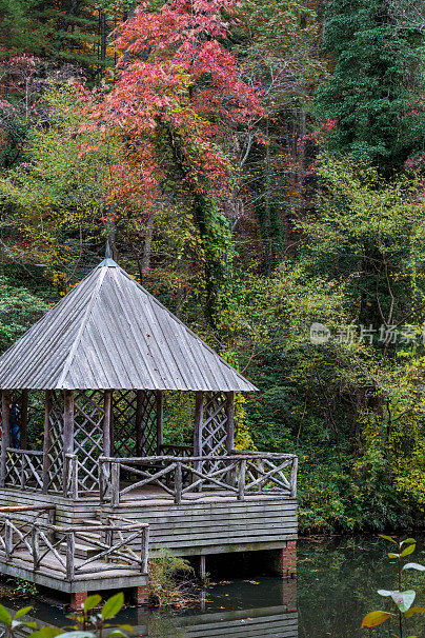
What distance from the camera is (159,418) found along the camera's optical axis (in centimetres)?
1646

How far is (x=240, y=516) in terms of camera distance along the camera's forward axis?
1382 centimetres

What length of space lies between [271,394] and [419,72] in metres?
9.50

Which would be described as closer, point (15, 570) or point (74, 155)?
point (15, 570)

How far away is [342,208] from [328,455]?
256 inches

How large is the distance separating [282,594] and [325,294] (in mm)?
8844

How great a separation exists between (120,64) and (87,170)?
3.17 metres

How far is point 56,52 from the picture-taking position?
94.9ft

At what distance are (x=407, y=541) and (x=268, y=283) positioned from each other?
17.4 m

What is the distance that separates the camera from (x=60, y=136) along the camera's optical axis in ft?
71.4

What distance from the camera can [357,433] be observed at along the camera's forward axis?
21.0 metres

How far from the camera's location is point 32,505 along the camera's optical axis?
41.8 feet

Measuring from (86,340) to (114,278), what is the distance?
2.05 m

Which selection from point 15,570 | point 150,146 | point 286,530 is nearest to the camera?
point 15,570

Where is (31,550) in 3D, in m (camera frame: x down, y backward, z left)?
(3.58, -12.33, 2.81)

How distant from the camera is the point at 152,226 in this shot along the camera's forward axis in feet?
72.0

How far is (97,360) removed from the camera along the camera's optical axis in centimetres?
1319

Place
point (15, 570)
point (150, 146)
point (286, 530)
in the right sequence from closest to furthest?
point (15, 570) < point (286, 530) < point (150, 146)

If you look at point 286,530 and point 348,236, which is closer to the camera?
point 286,530

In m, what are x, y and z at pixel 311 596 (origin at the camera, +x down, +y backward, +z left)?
(4.51, -13.02, -1.62)

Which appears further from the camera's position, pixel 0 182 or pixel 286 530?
pixel 0 182

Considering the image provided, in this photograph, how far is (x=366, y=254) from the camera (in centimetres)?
2164

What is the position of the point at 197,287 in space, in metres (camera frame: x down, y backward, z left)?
(-0.75, -19.54, 0.37)
